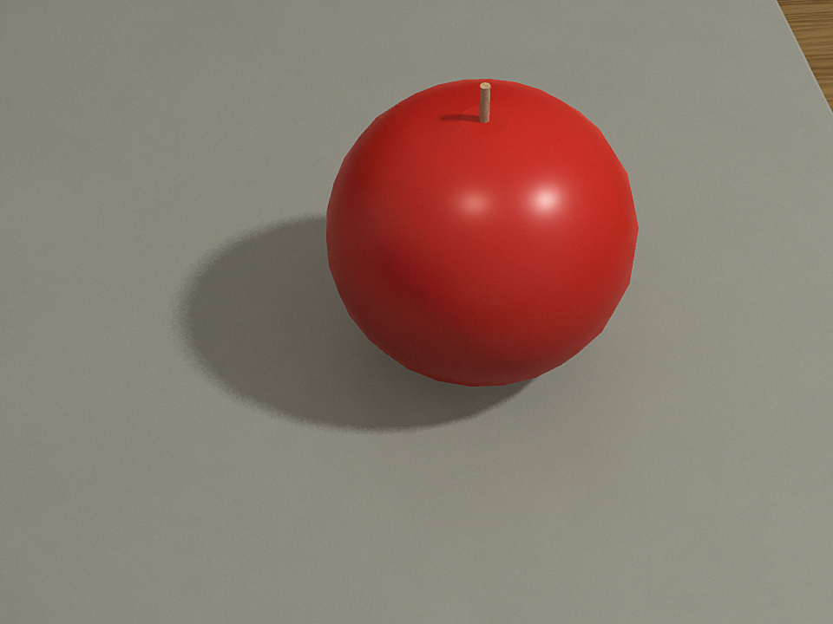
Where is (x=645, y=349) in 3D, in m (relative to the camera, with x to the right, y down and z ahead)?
(0.064, 0.011, 0.360)

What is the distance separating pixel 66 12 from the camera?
0.48 metres

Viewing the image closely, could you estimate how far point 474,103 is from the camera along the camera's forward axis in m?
0.32

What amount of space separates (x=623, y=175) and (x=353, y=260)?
0.236 feet

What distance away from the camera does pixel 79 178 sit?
0.41 m

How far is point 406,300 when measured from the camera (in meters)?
0.31

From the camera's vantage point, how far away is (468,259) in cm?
29.9

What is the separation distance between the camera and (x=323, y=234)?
1.292ft

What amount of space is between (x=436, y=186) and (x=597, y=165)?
0.04 metres

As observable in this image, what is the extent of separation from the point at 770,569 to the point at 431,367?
0.314 ft

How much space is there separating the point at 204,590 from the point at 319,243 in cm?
12.2

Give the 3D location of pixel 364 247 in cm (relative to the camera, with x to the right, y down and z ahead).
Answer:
(-1.3, -1.6, 31.1)

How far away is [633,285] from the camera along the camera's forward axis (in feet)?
1.24

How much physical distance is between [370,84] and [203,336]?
0.413 feet

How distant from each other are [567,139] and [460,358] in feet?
0.20

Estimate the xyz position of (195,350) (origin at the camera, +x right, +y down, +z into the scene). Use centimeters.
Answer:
(-6.2, 1.1, 36.2)

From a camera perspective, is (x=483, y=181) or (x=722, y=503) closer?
(x=483, y=181)

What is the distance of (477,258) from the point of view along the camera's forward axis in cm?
29.9

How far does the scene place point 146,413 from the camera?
346 millimetres
